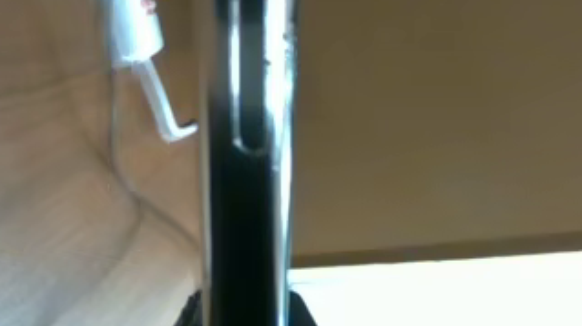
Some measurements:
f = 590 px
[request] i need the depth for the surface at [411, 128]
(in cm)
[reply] About 87.4 centimeters from the camera.
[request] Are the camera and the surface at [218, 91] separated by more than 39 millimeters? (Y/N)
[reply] Y
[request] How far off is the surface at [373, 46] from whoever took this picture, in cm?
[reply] Roughly 85.3 centimeters.
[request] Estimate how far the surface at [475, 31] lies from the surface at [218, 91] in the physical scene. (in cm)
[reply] Looks like 81.9 centimeters.
